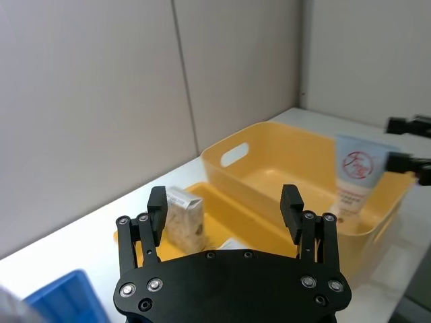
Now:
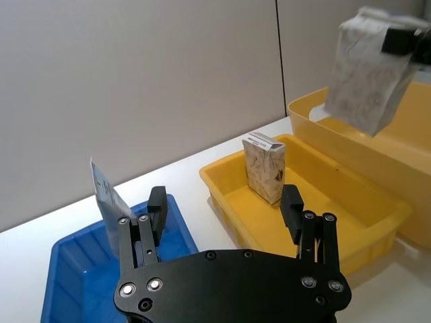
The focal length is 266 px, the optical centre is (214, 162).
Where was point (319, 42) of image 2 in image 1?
[223, 87]
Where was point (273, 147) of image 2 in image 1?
[191, 203]
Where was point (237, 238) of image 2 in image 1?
hidden
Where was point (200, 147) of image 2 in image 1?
[111, 195]
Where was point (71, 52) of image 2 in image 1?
out of view
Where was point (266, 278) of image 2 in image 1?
on the gripper
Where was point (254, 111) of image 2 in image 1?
[167, 153]
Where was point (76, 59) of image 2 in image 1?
out of view
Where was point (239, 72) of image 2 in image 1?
[149, 117]
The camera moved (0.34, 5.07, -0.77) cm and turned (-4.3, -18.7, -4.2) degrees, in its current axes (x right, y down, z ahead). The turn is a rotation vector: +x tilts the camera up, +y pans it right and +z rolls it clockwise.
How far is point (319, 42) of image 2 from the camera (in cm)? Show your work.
Match in image 1: (223, 87)
Lens distortion: small
With the camera's turn undone = (223, 87) rotated by (4.3, 18.7, 4.2) degrees = (323, 63)
Parallax in y = 63 − 42 = 21 px
Pixels from centre = 63 − 162 = -99 px
Depth = (focal length × move down − pixels from centre × move ahead) / parallax = (266 × 5.07 − (-99) × (-0.77)) / 21 = (1348.62 − 76.23) / 21 = 1272.39 / 21 = 60.6 cm
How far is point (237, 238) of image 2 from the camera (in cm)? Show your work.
Match in image 1: hidden, so can't triangulate
Estimated depth ≈ 37.2 cm
